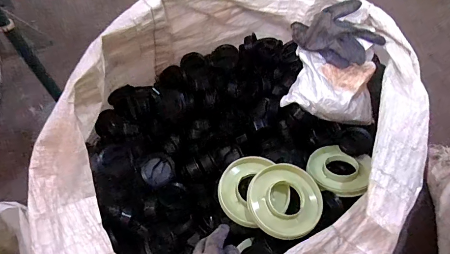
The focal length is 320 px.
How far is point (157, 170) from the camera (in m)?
0.659
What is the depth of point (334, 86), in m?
0.643
